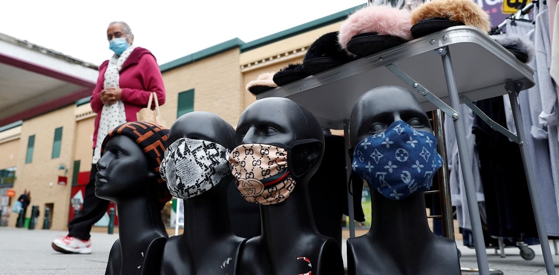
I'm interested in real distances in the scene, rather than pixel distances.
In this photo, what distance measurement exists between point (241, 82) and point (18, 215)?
1723cm

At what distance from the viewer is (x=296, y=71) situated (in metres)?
1.99

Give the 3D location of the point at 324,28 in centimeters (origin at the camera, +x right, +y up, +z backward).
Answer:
(112, 271, -966)

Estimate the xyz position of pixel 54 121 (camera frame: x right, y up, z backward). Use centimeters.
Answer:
(-1080, 79, -1859)

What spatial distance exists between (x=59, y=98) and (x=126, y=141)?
28.8 feet

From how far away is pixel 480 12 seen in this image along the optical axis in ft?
4.91

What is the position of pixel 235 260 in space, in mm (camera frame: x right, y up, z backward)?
(-165, -455, -1438)

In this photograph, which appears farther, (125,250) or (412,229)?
(125,250)

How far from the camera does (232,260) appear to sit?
144cm

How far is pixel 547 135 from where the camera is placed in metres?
2.91

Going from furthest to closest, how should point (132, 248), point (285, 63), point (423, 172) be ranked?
point (285, 63) → point (132, 248) → point (423, 172)

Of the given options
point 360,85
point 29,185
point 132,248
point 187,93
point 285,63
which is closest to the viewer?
point 132,248

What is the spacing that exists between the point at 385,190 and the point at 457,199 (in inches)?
116

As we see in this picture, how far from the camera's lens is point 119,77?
117 inches

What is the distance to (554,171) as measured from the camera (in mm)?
2773

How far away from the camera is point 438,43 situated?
1.42 metres

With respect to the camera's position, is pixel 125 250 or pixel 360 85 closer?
pixel 125 250

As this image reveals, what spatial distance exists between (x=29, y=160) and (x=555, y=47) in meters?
23.3

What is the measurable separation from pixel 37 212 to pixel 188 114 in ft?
67.8

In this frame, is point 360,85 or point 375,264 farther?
point 360,85

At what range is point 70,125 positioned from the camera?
17.6 metres

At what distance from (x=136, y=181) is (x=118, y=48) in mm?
1867

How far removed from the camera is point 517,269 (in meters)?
2.92
